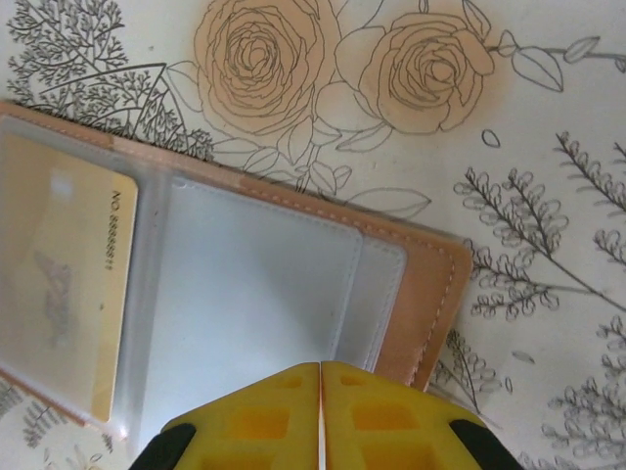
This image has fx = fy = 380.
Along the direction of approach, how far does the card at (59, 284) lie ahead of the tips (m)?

about 0.037 m

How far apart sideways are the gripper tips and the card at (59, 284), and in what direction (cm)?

8.5 cm left

